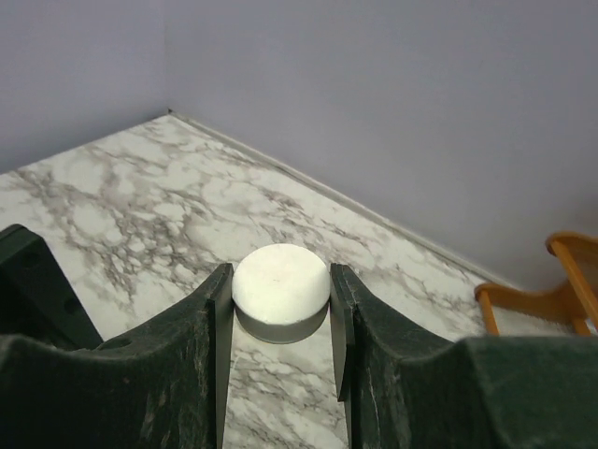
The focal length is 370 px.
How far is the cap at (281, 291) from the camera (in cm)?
14.8
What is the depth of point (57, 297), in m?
0.18
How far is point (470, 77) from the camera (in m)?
0.56
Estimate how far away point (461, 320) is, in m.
0.59
